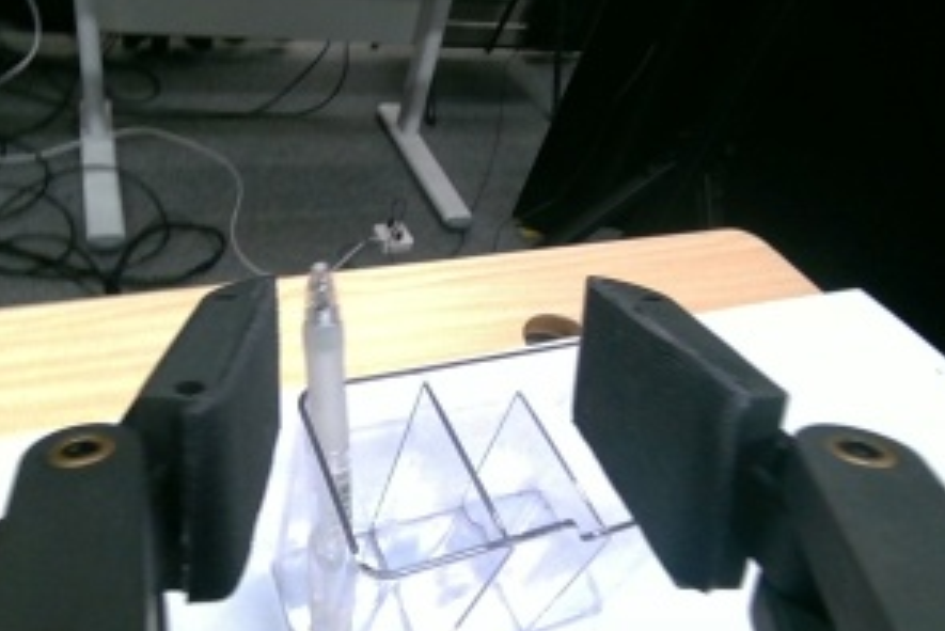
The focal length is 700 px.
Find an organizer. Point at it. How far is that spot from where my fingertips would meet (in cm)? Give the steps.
Where the fingertips would meet: at (446, 339), depth ≈ 11.2 cm
Organizer: at (427, 574), depth ≈ 17.3 cm
Ahead = object depth - fingertip depth = 17.3 - 11.2 = 6.1 cm
Right of the fingertips ≈ 0.1 cm
Down from the fingertips ≈ 6.0 cm
Total distance = sqrt(ahead^2 + right^2 + down^2) = sqrt(6.1^2 + 0.1^2 + 6.0^2) = 8.6 cm
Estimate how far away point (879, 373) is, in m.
0.434
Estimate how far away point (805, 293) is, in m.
0.516
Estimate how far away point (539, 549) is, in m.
0.192
